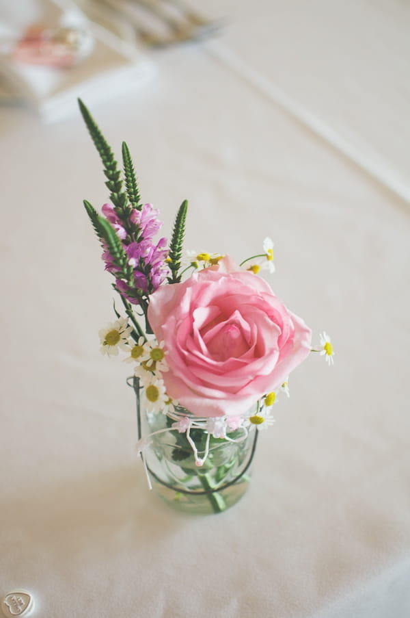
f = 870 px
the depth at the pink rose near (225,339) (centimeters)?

39.1 cm.

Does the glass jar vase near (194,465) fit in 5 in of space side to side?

Yes.

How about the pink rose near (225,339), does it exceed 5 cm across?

Yes.

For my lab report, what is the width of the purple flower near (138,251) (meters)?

0.029 m.

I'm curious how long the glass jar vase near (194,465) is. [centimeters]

9.2 cm.

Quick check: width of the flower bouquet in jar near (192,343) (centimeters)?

9.0 cm.

